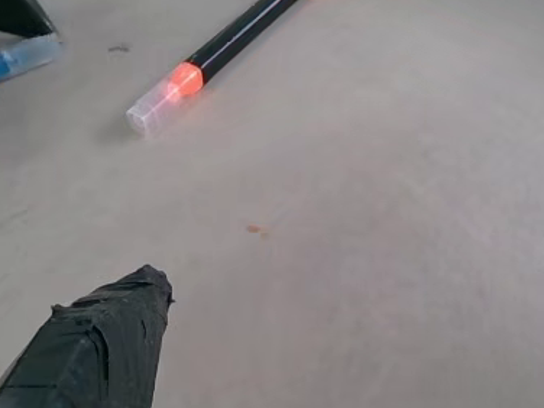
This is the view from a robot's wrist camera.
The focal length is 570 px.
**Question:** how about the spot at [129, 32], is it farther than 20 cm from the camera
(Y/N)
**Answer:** Y

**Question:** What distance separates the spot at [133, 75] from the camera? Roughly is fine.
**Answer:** approximately 23 cm

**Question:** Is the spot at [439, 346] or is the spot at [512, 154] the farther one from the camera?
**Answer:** the spot at [512, 154]

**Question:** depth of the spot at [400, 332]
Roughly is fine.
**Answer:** approximately 15 cm

